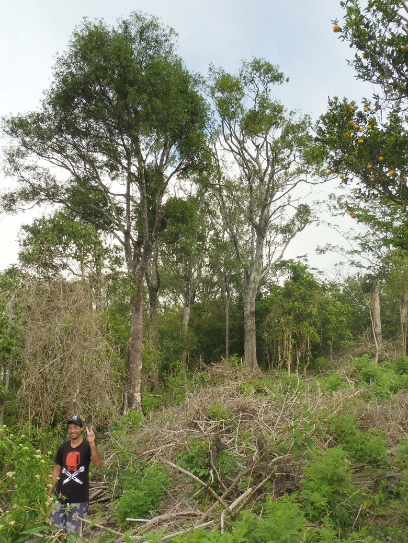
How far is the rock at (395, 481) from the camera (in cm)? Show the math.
Edge pixels: (386, 489), (403, 474)
True size: about 24.1 cm
Size in the image = sqrt((403 - 386)^2 + (489 - 474)^2) = 23 px
Focal length: about 430 px
Distance from the camera = focal length * true size / size in the image = 430 * 24.1 / 23 = 450.6 cm
